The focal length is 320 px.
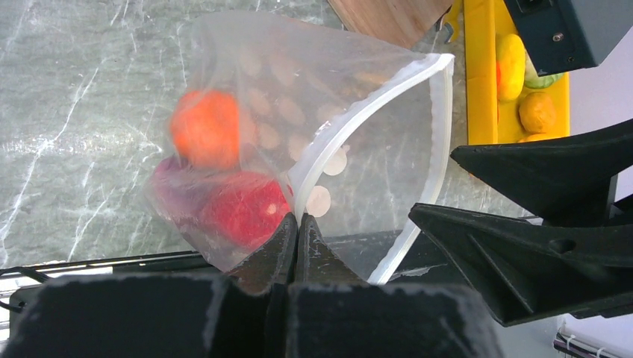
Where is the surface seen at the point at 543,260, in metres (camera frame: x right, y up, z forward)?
(0.111, -0.039, 0.155)

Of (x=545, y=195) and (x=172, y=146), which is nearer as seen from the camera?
(x=545, y=195)

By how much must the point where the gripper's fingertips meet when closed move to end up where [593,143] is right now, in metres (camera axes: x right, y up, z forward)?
(0.165, 0.039, 0.034)

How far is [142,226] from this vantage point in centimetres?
35.7

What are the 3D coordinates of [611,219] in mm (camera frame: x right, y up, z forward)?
(160, -21, 173)

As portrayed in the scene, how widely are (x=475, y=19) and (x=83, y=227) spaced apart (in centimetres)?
65.9

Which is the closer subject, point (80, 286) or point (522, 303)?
point (80, 286)

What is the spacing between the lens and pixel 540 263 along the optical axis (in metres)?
0.16

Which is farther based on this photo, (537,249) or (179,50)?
(179,50)

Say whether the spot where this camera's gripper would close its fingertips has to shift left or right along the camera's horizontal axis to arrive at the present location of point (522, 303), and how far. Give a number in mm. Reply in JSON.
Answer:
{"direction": "right", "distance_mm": 114}

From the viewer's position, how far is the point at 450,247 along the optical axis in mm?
190

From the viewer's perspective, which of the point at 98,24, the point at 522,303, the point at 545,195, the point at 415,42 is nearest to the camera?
the point at 522,303

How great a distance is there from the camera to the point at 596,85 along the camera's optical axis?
27.31 inches

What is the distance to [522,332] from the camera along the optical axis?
2.223ft

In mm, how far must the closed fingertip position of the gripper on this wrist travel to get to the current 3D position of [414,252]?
436

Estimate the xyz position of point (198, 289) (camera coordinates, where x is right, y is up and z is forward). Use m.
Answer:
(-0.012, -0.011, 0.033)

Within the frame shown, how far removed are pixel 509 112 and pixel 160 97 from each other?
639 mm

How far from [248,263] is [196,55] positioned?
35.9 cm

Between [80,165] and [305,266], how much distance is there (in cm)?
34.5

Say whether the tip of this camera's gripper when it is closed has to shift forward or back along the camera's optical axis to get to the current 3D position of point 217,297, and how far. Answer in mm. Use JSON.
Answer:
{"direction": "back", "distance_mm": 115}

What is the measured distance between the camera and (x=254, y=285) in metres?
0.07

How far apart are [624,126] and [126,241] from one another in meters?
0.43

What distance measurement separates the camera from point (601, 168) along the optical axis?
0.610ft

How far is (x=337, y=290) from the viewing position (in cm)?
3.4

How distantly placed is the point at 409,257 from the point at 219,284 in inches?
21.12

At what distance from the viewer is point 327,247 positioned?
100mm

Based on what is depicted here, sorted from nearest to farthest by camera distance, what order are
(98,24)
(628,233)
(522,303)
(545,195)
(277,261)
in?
(277,261), (628,233), (522,303), (545,195), (98,24)
